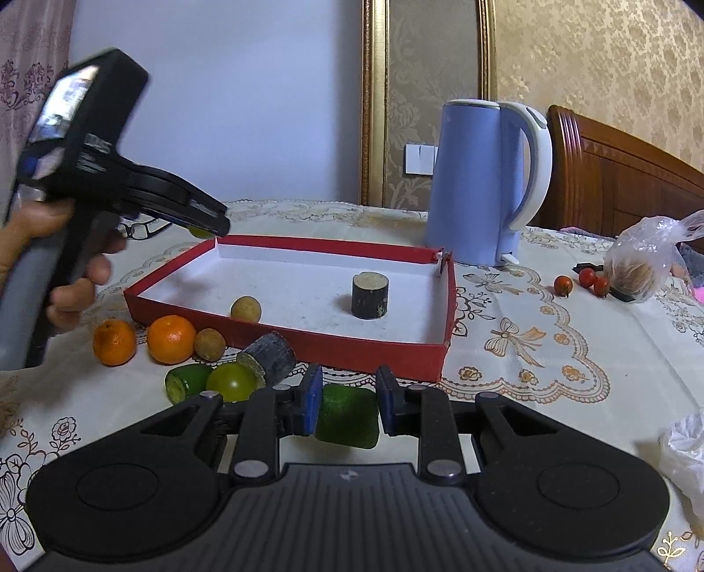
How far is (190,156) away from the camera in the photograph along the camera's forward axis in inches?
38.58

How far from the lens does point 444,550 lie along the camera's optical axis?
0.036 metres

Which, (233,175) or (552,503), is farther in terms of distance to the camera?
(233,175)

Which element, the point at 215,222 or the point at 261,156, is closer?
the point at 215,222

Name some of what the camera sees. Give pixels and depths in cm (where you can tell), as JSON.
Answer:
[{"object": "longan", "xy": [245, 309], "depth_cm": 28.0}, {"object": "plastic bag", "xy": [643, 264]}, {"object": "green tomato", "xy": [232, 382], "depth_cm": 19.3}, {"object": "green cucumber chunk", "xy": [348, 416], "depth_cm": 12.9}, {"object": "wooden headboard", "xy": [616, 176], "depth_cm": 82.3}, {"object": "blue kettle", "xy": [489, 185], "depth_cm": 38.7}]

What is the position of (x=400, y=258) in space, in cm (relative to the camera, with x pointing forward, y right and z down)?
(38.9, 6.2, -4.2)

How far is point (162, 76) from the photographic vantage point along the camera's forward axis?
838mm

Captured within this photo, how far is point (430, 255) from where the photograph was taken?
380 mm

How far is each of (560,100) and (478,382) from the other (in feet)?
3.697

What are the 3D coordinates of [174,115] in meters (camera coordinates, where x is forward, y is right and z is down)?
(0.909, -0.607, -0.624)

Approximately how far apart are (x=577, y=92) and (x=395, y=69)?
677 mm

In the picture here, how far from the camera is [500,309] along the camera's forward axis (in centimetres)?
32.5

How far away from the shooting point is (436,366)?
0.733ft

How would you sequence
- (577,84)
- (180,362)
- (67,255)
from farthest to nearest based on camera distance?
(577,84)
(180,362)
(67,255)

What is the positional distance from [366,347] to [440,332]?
0.082 metres

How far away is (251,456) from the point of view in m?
0.061

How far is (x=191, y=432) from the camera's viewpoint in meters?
0.066

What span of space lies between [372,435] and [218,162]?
1098 millimetres
